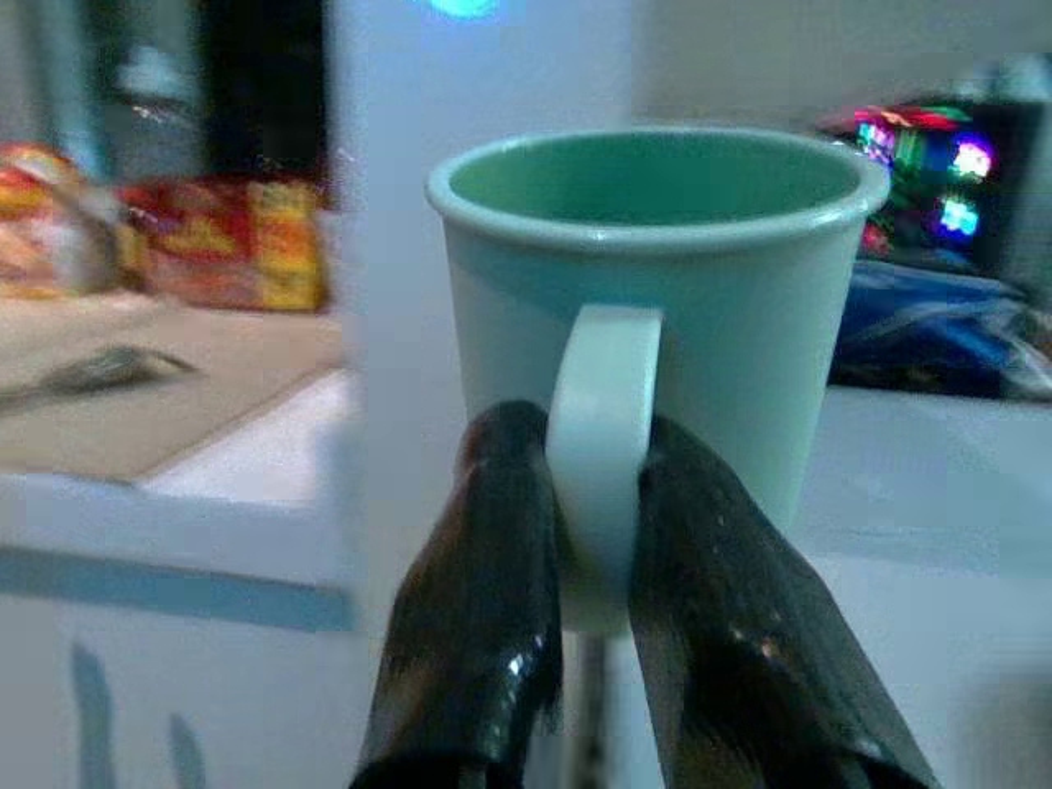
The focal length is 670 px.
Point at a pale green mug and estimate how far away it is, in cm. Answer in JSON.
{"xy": [641, 272], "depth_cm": 9.3}
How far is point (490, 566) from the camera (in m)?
0.063
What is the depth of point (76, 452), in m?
0.359
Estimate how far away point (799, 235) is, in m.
0.095
